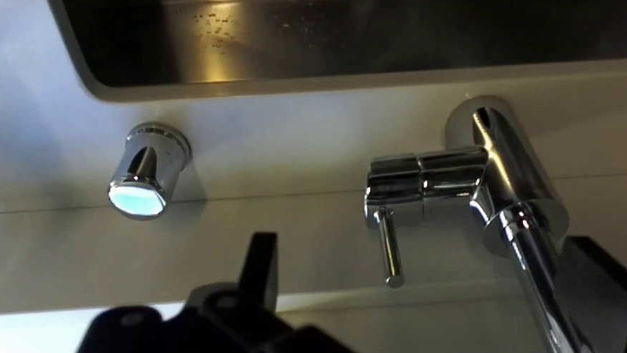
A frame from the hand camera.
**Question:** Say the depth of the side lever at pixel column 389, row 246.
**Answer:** 12.6 inches

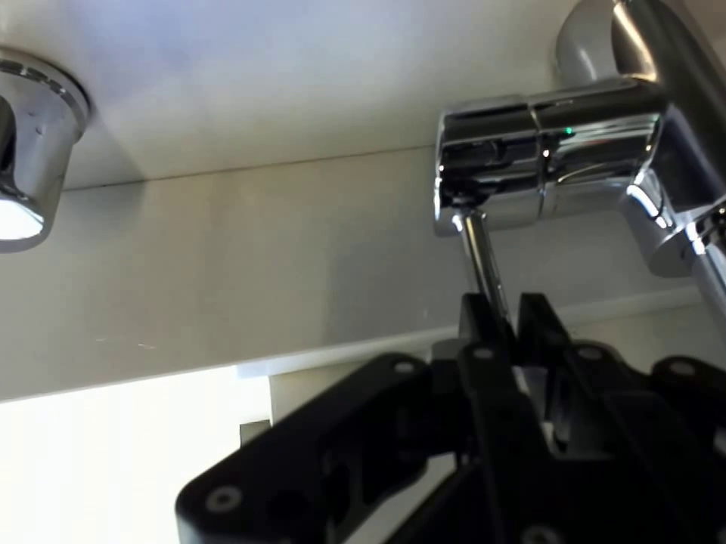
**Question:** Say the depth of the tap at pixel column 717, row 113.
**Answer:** 7.2 inches

